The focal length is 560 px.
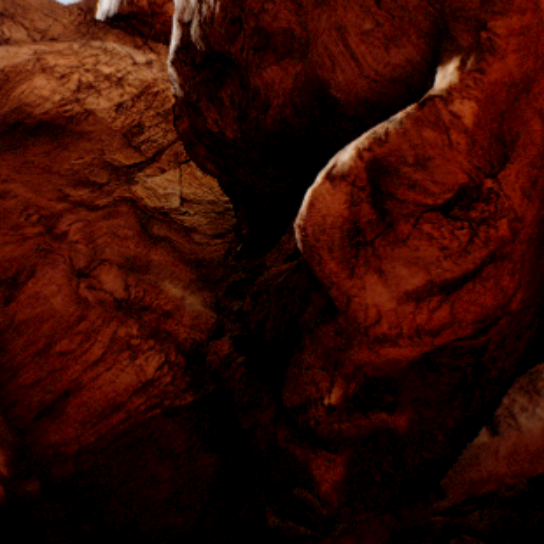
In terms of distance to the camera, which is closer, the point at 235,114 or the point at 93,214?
the point at 235,114

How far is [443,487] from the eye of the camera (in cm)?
1438

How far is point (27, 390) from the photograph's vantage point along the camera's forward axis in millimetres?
14105

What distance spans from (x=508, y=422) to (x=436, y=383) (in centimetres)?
441

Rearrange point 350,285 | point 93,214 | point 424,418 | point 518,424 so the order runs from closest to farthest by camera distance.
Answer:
point 350,285
point 424,418
point 518,424
point 93,214

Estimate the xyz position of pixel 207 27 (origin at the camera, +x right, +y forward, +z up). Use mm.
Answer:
(-1341, 10963, 5057)

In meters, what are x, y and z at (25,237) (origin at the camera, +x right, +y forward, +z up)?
(-6.77, 14.45, 0.96)

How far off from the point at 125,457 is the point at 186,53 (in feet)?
33.0

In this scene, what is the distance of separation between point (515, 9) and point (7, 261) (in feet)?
41.1

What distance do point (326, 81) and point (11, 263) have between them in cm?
956

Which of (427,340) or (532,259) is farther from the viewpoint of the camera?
(532,259)

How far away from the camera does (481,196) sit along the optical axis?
8.59 m

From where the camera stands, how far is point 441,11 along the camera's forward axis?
7.98 meters

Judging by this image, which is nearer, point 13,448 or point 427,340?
point 427,340

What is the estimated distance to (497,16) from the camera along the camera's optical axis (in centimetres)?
753

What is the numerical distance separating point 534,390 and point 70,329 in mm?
10987

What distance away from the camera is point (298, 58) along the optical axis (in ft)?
33.0

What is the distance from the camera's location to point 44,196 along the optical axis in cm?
1515

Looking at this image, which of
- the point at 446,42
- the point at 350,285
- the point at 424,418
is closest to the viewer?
the point at 446,42

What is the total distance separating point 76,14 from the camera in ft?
87.6

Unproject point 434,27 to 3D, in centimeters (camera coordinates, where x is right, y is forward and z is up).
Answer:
(229, 818, 356)

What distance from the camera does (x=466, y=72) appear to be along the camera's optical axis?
7788 millimetres

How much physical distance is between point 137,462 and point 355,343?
7797 millimetres
